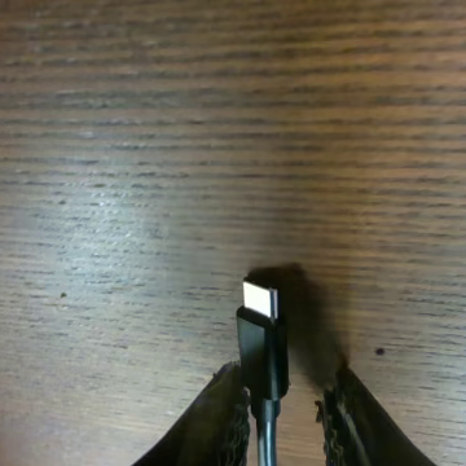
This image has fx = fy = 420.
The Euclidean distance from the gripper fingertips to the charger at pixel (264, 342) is 1.7 cm.
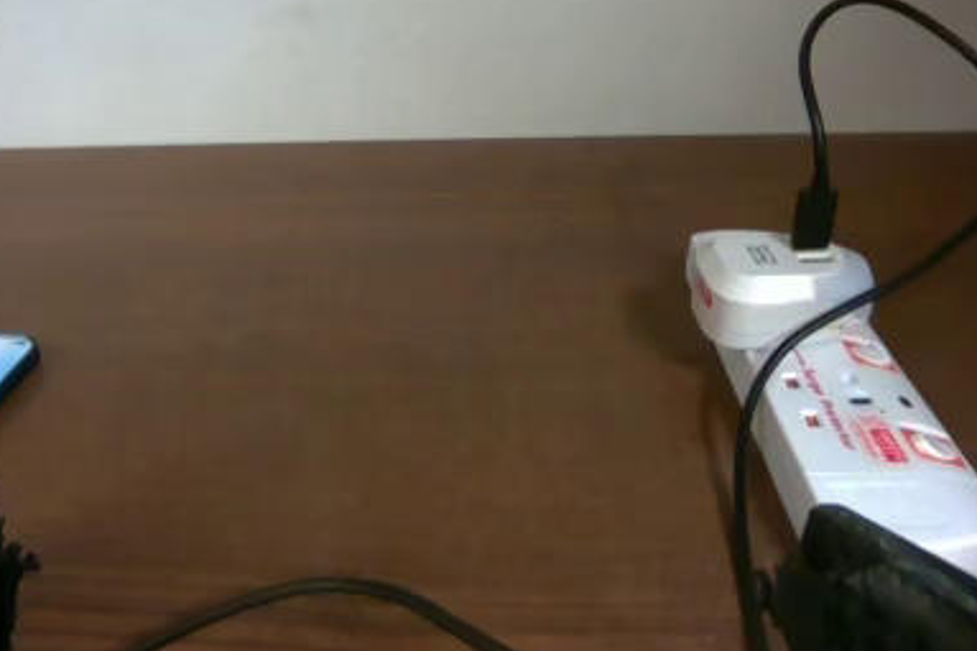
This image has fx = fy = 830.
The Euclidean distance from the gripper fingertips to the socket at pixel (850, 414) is 27.9 cm.
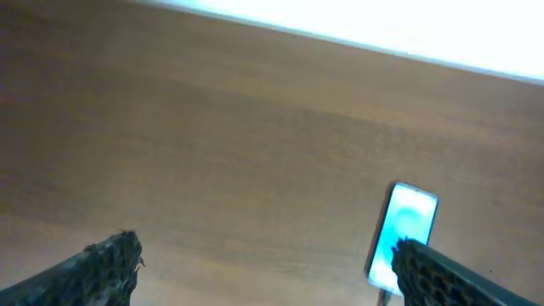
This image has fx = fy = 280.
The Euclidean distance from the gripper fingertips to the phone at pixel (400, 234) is 41.4 cm.
